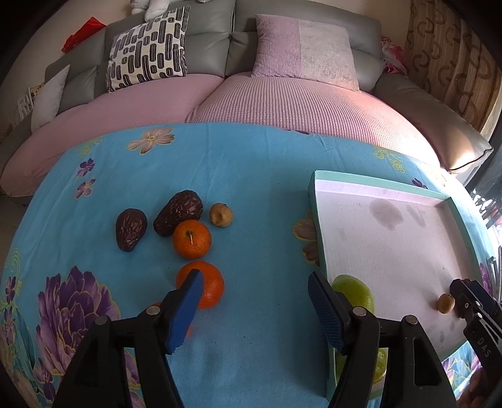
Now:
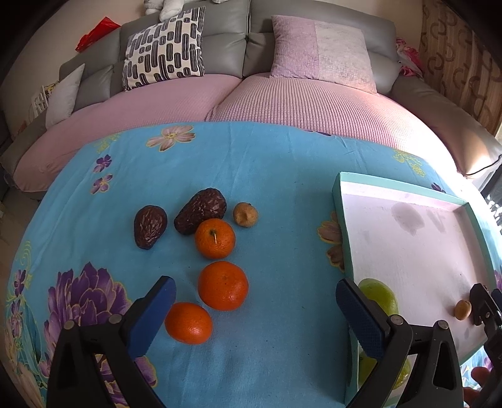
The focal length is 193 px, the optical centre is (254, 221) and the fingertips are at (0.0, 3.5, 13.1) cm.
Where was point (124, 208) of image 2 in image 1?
[106, 212]
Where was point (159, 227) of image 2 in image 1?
[139, 229]
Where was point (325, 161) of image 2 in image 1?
[301, 160]
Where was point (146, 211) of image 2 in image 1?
[126, 214]
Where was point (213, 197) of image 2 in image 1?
[189, 199]
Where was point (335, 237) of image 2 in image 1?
[310, 234]
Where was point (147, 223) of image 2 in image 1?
[128, 226]
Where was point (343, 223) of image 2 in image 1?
[317, 221]
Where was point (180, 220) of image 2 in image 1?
[159, 223]
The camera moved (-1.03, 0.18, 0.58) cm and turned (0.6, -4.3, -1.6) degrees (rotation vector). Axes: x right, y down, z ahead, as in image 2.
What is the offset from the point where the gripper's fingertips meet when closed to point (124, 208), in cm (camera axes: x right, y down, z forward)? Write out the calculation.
Match in image 1: (106, 212)
Lens distortion: too large to triangulate
Estimated depth ~ 19.9 cm
Right of the camera ~ -16.0 cm
Down from the camera ~ -1.6 cm
Offset = (right, down, depth) - fingertips = (-16.0, -1.6, 19.9) - (0.0, 3.5, 13.1) = (-16.0, -5.1, 6.8) cm
Between the fingers? no
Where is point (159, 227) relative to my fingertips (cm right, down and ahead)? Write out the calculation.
Match in image 1: (139, 229)
Lens distortion: too large to triangulate
Estimated depth ~ 17.1 cm
Right of the camera ~ -9.2 cm
Down from the camera ~ 0.6 cm
Offset = (right, down, depth) - fingertips = (-9.2, 0.6, 17.1) - (0.0, 3.5, 13.1) = (-9.2, -2.9, 4.0) cm
Between the fingers? no
